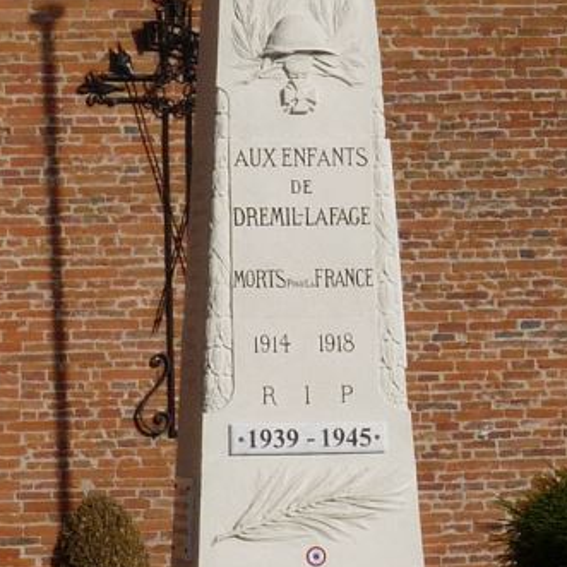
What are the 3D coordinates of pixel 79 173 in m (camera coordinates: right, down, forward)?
(-1.29, -0.69, 14.07)

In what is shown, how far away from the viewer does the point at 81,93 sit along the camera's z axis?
1406 cm

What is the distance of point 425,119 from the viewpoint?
14.3 meters

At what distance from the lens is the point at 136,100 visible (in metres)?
14.0

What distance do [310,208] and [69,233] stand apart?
4.73m

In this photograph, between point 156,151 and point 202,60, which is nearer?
point 202,60

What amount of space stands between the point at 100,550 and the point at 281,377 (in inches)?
167

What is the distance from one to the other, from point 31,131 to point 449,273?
2.80m

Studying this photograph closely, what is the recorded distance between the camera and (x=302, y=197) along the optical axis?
9527 mm

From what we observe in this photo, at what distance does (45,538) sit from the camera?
45.6 ft

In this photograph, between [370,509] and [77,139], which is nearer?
[370,509]

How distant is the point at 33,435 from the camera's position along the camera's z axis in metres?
13.9

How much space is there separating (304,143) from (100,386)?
15.6 feet

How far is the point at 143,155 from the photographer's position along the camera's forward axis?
46.3 ft

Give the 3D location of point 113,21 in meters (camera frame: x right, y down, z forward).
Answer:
(-1.07, -1.66, 14.15)

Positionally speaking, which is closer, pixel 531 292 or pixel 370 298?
pixel 370 298

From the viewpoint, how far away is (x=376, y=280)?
9544 millimetres

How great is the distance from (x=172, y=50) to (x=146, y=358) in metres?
1.94

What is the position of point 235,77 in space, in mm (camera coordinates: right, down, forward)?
(-205, -879, 9553)

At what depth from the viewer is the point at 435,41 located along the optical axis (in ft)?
47.0

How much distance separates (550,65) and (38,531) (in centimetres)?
443
